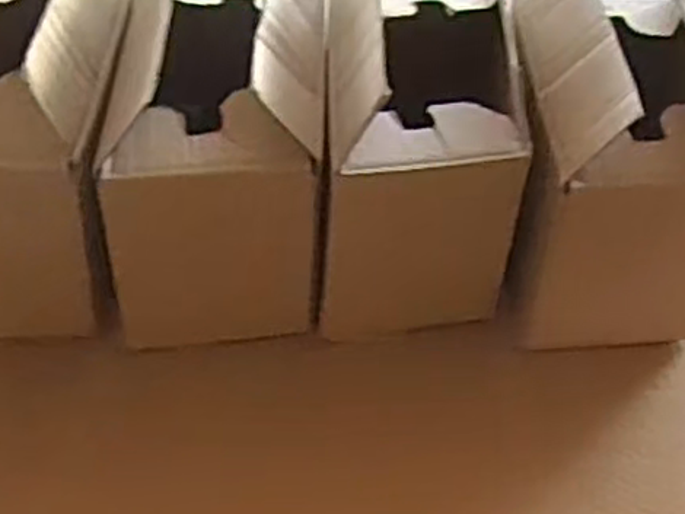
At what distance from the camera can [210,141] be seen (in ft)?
1.982

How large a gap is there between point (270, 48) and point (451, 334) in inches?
9.96

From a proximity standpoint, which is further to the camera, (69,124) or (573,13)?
(573,13)

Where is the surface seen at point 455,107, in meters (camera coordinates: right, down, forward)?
(0.075, -0.100, 0.647)

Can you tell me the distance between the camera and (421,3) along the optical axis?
2.377 feet

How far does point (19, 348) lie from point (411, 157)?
0.303 m

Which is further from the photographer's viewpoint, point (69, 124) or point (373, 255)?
point (373, 255)

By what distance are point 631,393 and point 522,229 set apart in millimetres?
148

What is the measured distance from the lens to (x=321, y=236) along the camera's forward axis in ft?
2.121

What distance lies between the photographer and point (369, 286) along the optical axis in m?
0.685

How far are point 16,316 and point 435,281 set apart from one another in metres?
0.283

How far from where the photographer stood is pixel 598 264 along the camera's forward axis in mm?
652

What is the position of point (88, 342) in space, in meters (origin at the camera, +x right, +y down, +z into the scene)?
(-0.181, 0.061, 0.712)

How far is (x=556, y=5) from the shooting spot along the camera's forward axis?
688mm

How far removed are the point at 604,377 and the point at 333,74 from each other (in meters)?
0.291

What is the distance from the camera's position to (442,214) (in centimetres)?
64.2

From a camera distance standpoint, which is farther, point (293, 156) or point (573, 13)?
point (573, 13)

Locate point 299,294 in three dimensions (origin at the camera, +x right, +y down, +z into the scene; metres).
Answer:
(-0.029, 0.026, 0.676)

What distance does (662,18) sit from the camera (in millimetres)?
729

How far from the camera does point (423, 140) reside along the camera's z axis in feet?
2.042

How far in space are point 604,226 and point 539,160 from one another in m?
0.060
